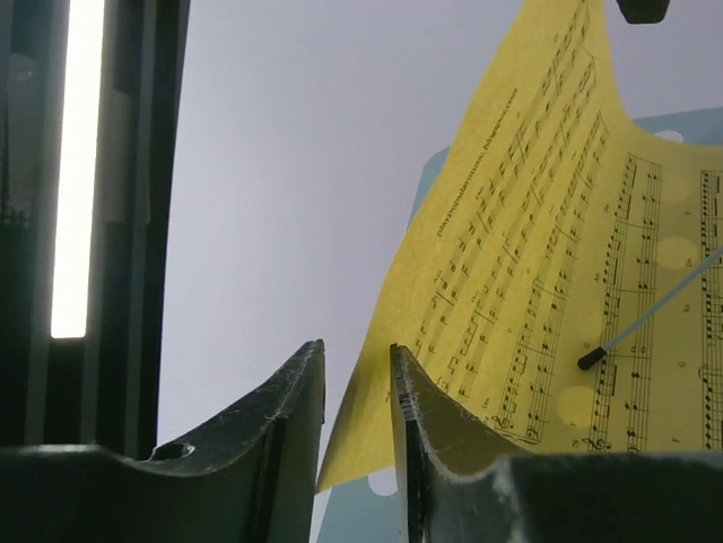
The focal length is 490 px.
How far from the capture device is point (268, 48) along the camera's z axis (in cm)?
66.6

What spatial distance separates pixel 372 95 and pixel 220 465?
56.0 centimetres

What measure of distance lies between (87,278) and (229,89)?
3.655ft

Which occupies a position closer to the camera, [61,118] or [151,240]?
[61,118]

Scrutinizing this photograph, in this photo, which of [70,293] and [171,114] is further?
[171,114]

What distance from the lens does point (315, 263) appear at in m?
0.59

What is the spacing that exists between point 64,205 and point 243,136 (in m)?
1.11

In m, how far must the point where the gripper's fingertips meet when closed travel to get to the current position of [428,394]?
0.05

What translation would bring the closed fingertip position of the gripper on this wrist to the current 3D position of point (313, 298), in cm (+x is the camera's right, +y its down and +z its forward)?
(-5.5, 0.6, 43.2)

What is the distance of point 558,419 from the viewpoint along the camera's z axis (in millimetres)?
219

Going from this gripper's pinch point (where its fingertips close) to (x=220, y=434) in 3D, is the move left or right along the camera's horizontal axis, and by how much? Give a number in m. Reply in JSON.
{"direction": "left", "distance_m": 0.022}

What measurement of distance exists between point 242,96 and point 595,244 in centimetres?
56.7

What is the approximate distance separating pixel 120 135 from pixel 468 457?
188.0cm

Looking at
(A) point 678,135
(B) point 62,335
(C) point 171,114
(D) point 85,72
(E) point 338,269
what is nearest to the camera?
(A) point 678,135

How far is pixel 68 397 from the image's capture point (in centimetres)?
146.2

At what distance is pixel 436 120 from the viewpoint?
524 mm

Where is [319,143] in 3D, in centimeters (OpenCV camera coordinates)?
(-5.2, -15.9, 60.7)

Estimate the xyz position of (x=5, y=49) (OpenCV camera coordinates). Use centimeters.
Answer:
(-99.8, -62.2, 139.6)

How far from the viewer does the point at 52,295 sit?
145.4 centimetres

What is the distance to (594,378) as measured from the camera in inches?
8.75

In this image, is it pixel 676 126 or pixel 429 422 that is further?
pixel 676 126

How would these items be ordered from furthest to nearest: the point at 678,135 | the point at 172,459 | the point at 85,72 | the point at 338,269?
the point at 85,72
the point at 338,269
the point at 678,135
the point at 172,459

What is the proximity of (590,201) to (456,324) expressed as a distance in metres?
0.14

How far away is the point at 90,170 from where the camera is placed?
158.3 centimetres

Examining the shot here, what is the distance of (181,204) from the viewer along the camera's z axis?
741mm

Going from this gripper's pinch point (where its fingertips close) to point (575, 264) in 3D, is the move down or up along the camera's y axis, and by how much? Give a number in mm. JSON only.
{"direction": "up", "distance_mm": 30}

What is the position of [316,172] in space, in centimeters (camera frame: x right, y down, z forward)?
(-5.4, -12.2, 60.2)
